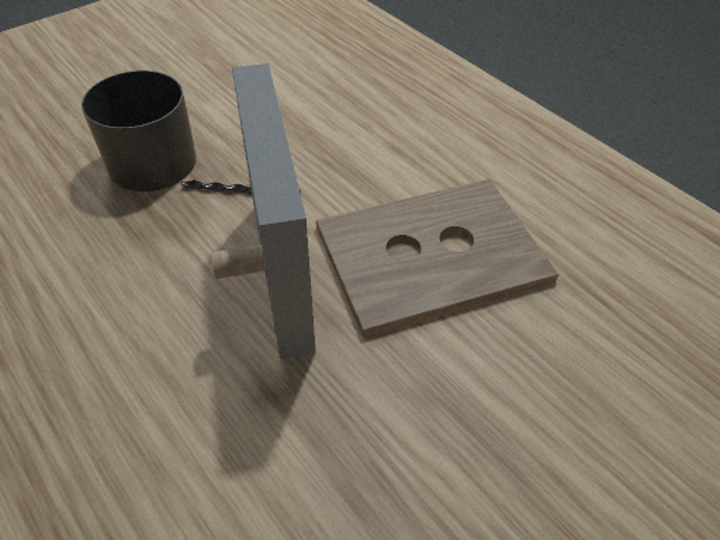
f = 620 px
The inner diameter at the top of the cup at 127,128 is 6.6 cm.
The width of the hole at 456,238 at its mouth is 2.3 cm.
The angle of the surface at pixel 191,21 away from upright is 90°.
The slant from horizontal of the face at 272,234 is 90°.
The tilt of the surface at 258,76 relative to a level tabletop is 0°.
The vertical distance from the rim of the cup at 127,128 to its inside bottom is 5.5 cm.
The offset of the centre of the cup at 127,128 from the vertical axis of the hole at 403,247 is 21.0 cm.
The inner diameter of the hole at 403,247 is 2.4 cm.
